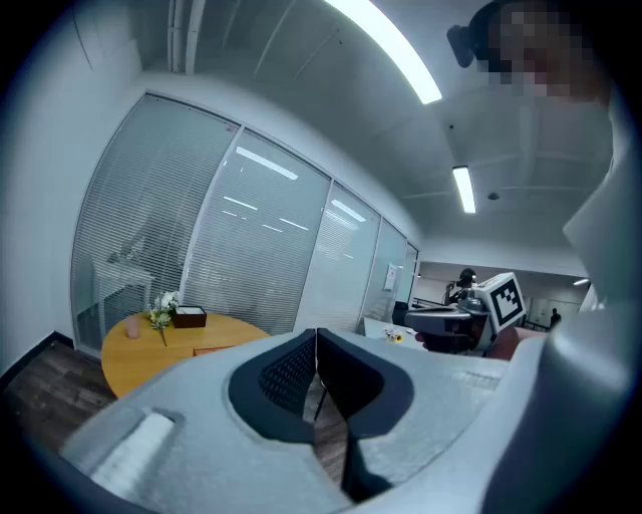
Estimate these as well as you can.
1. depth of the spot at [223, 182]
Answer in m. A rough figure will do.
approx. 1.06 m
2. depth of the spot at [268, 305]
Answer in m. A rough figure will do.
approx. 1.40 m
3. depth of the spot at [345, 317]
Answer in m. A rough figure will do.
approx. 2.07 m
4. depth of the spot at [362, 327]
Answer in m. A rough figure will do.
approx. 2.19 m
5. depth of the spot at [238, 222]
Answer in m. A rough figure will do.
approx. 1.18 m
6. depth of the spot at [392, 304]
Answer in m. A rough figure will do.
approx. 2.96 m
